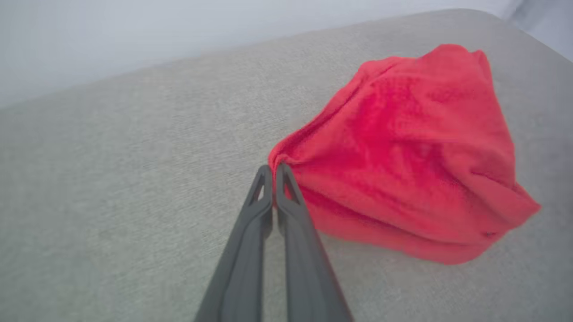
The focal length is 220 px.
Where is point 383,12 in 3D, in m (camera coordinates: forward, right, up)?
(0.579, 0.265, 0.381)

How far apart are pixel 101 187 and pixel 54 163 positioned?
0.228 ft

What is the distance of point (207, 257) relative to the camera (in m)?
0.17

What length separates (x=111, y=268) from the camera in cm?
16.5

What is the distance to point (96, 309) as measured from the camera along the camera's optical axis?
0.493 ft

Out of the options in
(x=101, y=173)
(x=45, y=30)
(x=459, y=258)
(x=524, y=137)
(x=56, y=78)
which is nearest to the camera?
(x=459, y=258)

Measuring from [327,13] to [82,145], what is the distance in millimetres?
549

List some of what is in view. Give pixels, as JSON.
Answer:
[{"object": "garment", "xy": [403, 152]}]

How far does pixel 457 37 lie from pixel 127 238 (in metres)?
0.54

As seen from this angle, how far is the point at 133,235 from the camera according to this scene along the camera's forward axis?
0.18 meters

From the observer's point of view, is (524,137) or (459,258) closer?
(459,258)

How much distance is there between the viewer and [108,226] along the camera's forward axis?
0.18m

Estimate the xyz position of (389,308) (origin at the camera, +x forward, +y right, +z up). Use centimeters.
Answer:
(16.0, 7.8, -11.6)

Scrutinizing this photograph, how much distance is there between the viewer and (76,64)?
0.41 metres

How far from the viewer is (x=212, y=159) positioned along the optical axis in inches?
8.54

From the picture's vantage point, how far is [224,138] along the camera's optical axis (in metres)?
0.23

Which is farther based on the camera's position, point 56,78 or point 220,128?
point 56,78
